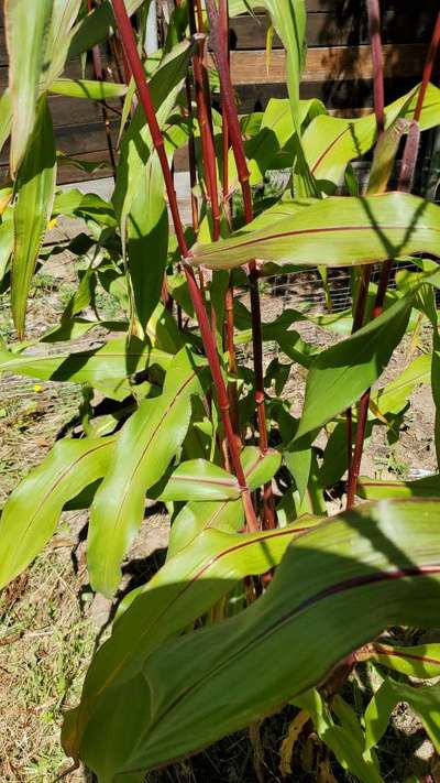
1. is the broad green leaf at <139, 469> thinner than 0.1m across
Yep.
2. If you measured straight from the broad green leaf at <139, 469> to the drooping leaf at <171, 611> with a ruler, what would you get? No need to be exact. Answer in a sentence.
It comes to 0.3m.
3. Would the drooping leaf at <171, 611> make it through a 0.037m-wide passage?
Nope.
